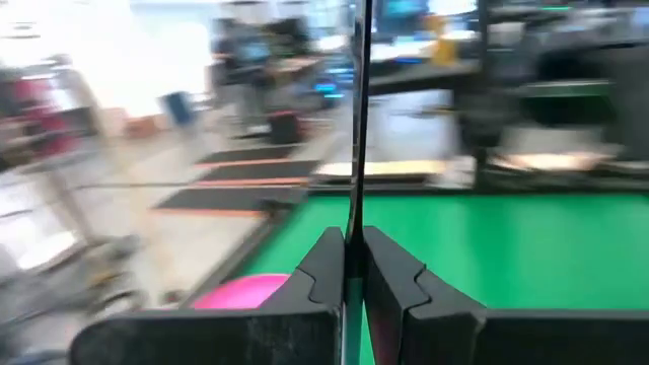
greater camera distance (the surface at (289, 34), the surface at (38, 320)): the surface at (289, 34)
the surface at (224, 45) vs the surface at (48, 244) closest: the surface at (48, 244)
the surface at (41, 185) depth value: 2.31 m
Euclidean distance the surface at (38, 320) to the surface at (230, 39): 3.55 m
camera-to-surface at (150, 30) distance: 3.74 m
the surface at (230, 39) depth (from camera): 4.21 m
